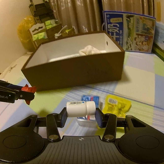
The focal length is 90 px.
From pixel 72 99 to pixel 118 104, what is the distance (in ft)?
0.47

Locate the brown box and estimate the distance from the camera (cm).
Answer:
(76, 74), 30.1 cm

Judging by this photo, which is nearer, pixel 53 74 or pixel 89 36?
pixel 53 74

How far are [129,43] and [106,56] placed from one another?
288 mm

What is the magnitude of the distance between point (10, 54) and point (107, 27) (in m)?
1.69

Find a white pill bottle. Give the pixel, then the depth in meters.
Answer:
(80, 109), 0.128 meters

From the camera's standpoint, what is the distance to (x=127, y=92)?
286mm

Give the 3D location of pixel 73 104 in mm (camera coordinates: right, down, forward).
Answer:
(-12, 32, 132)

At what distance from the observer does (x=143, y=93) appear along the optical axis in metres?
0.27

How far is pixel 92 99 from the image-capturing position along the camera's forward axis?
0.834ft

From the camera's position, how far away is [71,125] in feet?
0.77

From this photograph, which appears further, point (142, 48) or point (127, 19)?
point (142, 48)

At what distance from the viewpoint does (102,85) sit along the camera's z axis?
0.33 m

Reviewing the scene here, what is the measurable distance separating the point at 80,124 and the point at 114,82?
19.1 cm

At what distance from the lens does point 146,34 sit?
36.3 centimetres

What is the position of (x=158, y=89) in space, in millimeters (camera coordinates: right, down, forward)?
(282, 24, 264)

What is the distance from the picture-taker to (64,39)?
17.42 inches

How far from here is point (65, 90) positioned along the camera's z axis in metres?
0.34
